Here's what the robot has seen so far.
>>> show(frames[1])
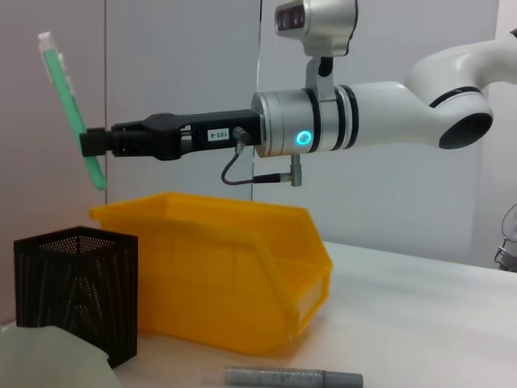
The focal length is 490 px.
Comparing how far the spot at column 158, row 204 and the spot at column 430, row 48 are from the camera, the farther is the spot at column 430, row 48.
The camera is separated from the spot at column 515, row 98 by 213.1 centimeters.
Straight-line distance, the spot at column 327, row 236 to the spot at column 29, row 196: 55.4 centimeters.
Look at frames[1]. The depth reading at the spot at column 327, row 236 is 91.8 centimeters.
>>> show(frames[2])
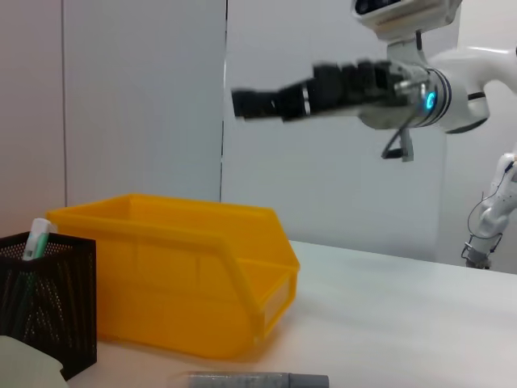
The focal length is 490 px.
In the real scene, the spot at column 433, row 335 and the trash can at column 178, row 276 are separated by 28.0 centimeters, point to point.
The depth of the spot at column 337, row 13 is 84.0 centimeters.
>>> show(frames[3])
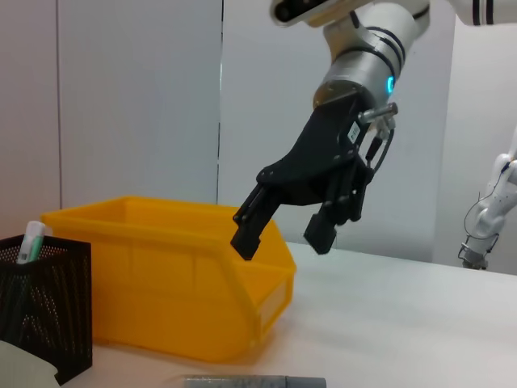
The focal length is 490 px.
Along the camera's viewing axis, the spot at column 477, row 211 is 188.6 centimeters out.
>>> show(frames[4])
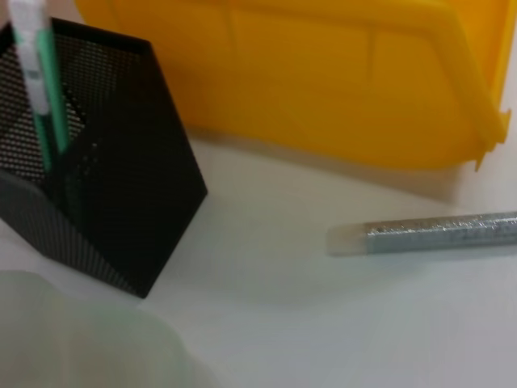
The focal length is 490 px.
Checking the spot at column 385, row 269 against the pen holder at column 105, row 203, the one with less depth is the pen holder at column 105, row 203.
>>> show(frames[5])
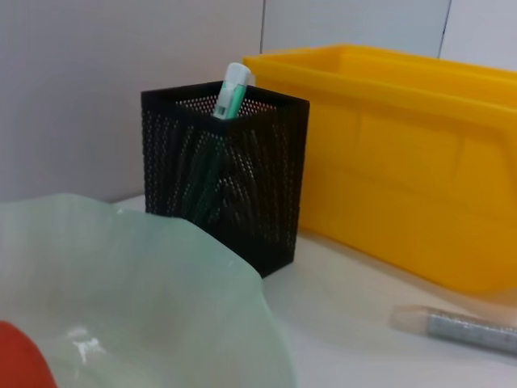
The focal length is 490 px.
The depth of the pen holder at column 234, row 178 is 26.4 centimeters.
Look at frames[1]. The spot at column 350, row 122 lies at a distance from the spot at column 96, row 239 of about 25.9 centimeters.
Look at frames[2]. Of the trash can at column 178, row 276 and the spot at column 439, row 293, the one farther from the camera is the spot at column 439, row 293.
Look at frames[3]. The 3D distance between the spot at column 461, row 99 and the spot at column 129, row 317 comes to 211.4 centimeters.
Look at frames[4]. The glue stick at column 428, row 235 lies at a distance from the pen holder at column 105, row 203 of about 15.2 centimeters.
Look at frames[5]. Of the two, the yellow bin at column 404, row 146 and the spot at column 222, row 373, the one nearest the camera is the spot at column 222, row 373.
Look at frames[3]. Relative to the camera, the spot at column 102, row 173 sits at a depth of 64.5 centimeters.
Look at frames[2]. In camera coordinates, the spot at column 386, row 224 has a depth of 85.9 centimeters.
